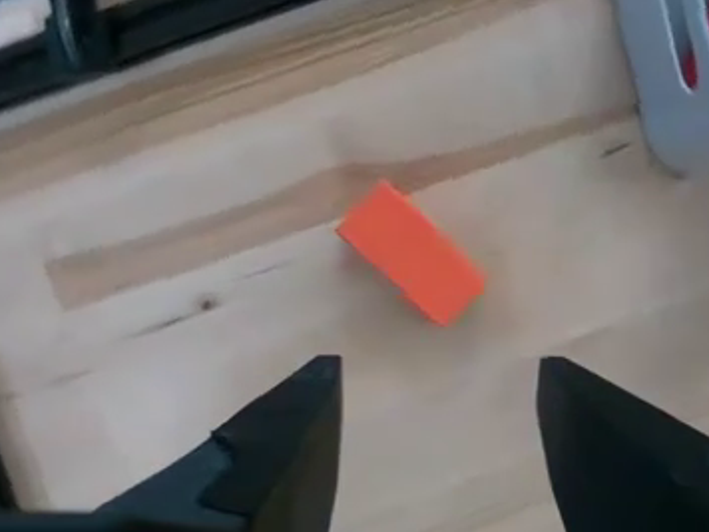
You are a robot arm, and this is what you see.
[INFO] extra depth of point [100, 18] over point [702, 465]: 0.21 metres.
[INFO] distance from camera to point [616, 180]: 0.29 metres.
[INFO] point [441, 90] depth: 0.29 metres.
[INFO] measured depth of point [578, 202]: 0.29 metres.
[INFO] estimated depth of point [281, 186]: 0.29 metres.
[INFO] camera-to-point [174, 281] distance: 0.30 metres.
